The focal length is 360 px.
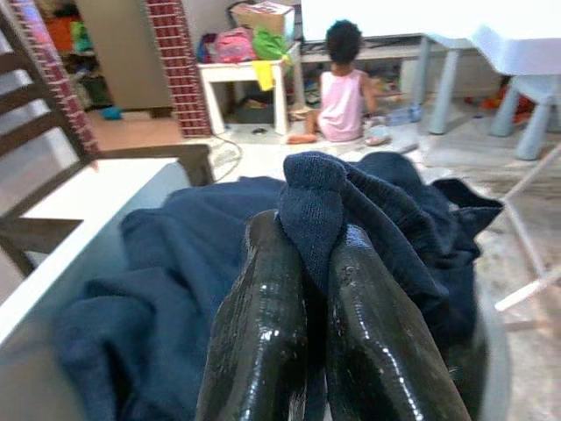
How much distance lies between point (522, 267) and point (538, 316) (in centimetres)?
18.4

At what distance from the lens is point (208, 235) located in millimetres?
283

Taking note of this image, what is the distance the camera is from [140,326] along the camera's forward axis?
22.9cm

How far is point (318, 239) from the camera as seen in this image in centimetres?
7.4

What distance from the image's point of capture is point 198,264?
26.1cm

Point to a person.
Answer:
(341, 84)

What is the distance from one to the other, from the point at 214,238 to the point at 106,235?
0.151 metres

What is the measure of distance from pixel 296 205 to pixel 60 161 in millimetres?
1266

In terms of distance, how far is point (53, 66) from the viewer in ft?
3.379

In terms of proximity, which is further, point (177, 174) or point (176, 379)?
point (177, 174)

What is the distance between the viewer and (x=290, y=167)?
81mm

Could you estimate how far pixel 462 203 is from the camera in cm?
35.2

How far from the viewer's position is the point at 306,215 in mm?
75

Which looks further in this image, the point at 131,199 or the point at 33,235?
the point at 33,235

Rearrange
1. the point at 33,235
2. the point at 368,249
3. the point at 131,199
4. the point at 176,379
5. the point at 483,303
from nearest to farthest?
1. the point at 368,249
2. the point at 176,379
3. the point at 483,303
4. the point at 131,199
5. the point at 33,235

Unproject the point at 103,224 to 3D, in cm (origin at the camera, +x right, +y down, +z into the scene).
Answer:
(-18.7, 1.5, 36.2)

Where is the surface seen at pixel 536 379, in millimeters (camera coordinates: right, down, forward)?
(615, 408, 835)

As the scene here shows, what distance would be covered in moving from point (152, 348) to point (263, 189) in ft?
0.600
